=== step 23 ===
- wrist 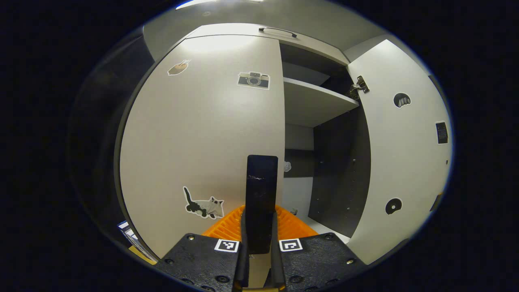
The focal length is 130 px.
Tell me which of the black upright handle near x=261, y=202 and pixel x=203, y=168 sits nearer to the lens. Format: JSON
{"result": "black upright handle near x=261, y=202"}
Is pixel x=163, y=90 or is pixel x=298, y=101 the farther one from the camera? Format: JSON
{"result": "pixel x=298, y=101"}
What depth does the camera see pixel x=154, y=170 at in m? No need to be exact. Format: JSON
{"result_m": 0.13}
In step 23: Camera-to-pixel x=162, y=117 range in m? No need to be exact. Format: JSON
{"result_m": 0.14}
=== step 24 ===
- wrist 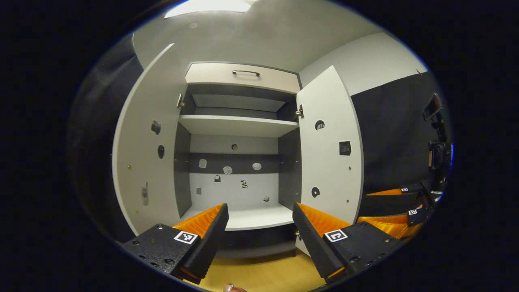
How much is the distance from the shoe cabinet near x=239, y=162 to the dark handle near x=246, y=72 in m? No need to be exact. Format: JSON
{"result_m": 0.53}
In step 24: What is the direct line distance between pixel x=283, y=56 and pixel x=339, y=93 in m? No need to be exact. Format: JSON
{"result_m": 1.71}
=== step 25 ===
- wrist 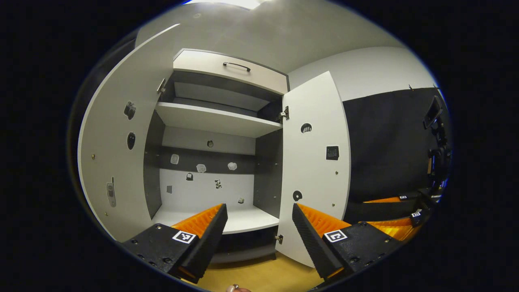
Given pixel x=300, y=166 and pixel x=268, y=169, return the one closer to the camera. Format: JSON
{"result": "pixel x=300, y=166"}
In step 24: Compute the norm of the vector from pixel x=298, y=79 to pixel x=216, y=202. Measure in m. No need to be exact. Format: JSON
{"result_m": 0.86}
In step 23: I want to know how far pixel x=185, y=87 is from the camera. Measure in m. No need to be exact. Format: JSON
{"result_m": 0.15}
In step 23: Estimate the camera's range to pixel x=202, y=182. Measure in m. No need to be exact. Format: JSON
{"result_m": 0.14}
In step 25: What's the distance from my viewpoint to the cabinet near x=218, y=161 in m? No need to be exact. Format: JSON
{"result_m": 0.66}
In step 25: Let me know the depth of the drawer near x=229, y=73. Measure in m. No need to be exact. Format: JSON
{"result_m": 0.40}
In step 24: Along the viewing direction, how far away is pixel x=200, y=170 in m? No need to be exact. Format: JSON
{"result_m": 0.66}
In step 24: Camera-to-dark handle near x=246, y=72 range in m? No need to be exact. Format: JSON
{"result_m": 0.46}
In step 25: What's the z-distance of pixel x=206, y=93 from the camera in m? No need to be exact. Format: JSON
{"result_m": 0.53}
